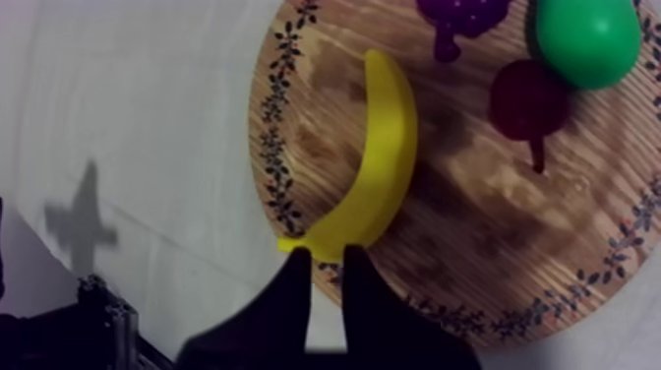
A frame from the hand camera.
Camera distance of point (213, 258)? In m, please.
Around 0.317 m.
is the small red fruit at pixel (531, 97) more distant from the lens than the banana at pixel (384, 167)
No
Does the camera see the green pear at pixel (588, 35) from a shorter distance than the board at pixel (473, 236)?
Yes
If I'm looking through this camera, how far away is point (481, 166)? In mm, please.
Roughly 231 mm from the viewpoint.
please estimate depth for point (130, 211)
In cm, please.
Roughly 35.8 cm.
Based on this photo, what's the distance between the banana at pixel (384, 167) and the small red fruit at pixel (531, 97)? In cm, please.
9.2 cm or so.
